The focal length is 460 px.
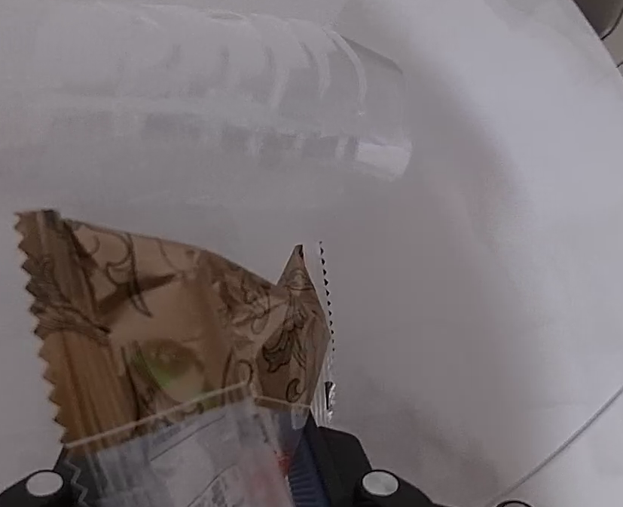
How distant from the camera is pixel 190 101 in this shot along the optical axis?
175 millimetres

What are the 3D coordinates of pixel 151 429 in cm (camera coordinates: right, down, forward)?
(-2.8, 3.2, 7.7)

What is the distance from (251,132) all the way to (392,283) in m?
0.081

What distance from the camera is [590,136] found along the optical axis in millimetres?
327

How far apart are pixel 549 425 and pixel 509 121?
17.7 cm

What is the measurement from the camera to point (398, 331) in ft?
0.585

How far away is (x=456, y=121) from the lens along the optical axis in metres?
0.242

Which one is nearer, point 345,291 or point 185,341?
point 185,341

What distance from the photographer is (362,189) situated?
194mm

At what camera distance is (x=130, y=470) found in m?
0.072

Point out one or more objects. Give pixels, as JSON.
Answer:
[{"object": "snack wrapper", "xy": [173, 341]}]

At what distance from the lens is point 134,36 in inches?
6.93

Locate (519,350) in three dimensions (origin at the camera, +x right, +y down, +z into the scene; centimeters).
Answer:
(10.2, 4.4, 20.6)

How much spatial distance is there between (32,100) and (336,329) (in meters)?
0.144

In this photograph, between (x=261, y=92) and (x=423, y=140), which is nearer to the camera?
(x=261, y=92)

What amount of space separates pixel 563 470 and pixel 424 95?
0.208m

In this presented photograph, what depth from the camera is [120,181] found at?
15.1cm

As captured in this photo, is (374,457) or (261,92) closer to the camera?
(374,457)
